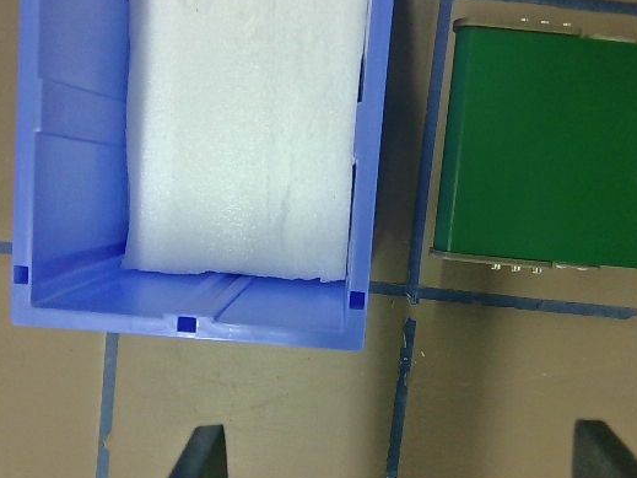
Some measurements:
Prompt: Say whether pixel x=280, y=277 is located less than 0.76 m from the camera that shot this.
a: No
b: Yes
Response: b: Yes

Prompt: pixel x=160, y=291 further from lens than pixel x=36, y=194
a: Yes
b: No
Response: a: Yes

Prompt: distance from camera to pixel x=476, y=393?
a: 0.462 m
b: 0.783 m
Response: a: 0.462 m

Prompt: Determine whether pixel x=123, y=309 is positioned farther from the camera than pixel x=268, y=277.
a: Yes
b: No
Response: b: No

Prompt: Estimate, in the real 3D scene, the distance from pixel x=280, y=277 to pixel x=92, y=162.
a: 0.100 m
b: 0.151 m
Response: b: 0.151 m

Prompt: How far would I have to move to get from pixel x=160, y=291 to pixel x=476, y=393 in a straight line?
a: 0.750 m
b: 0.264 m
c: 0.445 m
Response: b: 0.264 m

Prompt: Say the depth of pixel x=92, y=162.
a: 0.682 m
b: 0.386 m
c: 0.219 m
Response: b: 0.386 m

Prompt: Judging from the image, how far is pixel x=123, y=309 from pixel x=36, y=194?
a: 0.081 m
b: 0.165 m
Response: a: 0.081 m

